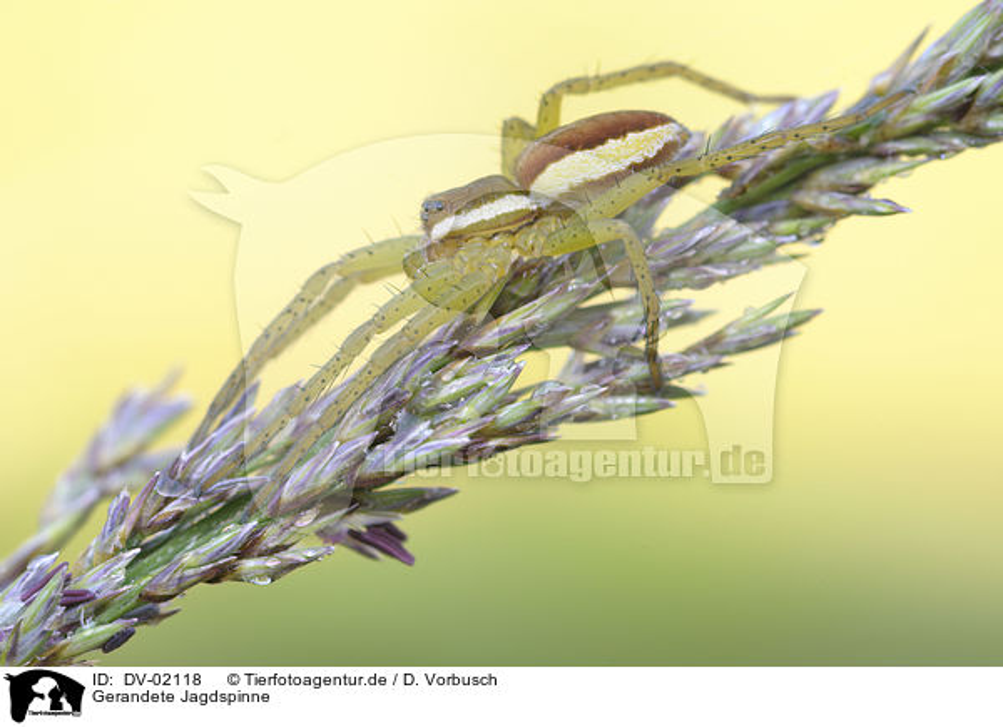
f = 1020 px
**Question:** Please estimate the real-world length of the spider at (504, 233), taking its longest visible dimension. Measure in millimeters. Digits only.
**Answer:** 40

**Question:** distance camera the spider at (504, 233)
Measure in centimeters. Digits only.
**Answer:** 5.2

